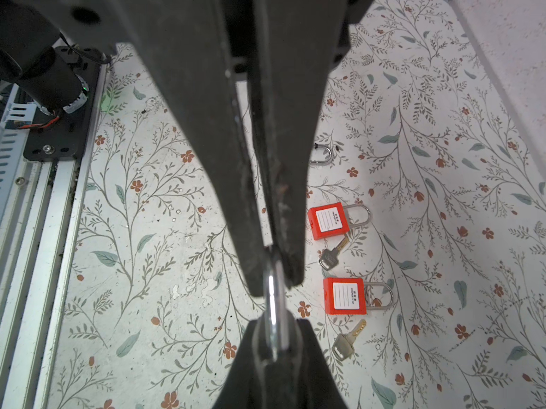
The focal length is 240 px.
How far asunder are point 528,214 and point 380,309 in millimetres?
290

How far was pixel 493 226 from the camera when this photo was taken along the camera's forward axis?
34.4 cm

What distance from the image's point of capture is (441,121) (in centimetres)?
40.2

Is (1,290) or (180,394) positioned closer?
(180,394)

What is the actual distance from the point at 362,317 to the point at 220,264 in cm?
18.7

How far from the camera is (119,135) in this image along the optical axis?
0.36 meters

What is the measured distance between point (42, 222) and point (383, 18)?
2.222 feet

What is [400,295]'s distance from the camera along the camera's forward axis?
306 mm

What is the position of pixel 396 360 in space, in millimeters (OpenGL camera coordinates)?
(147, -173, -282)

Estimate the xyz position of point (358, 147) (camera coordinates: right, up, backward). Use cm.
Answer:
(13.7, 8.6, -37.5)

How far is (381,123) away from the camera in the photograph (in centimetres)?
39.3

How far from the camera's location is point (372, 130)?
38.7 cm

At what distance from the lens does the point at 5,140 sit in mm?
343

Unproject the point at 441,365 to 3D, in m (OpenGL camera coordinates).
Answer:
(0.202, -0.181, -0.283)

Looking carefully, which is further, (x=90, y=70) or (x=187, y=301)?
(x=90, y=70)

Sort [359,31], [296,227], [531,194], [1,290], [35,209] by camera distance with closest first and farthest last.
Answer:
[296,227] < [1,290] < [35,209] < [531,194] < [359,31]

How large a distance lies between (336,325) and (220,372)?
0.466 feet

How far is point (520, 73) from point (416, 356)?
0.53 meters

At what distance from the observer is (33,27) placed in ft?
0.84

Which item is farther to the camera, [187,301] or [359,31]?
[359,31]

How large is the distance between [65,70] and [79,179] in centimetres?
13.8

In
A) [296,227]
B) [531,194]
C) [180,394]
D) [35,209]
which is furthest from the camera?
[531,194]

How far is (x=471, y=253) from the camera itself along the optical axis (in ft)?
1.08
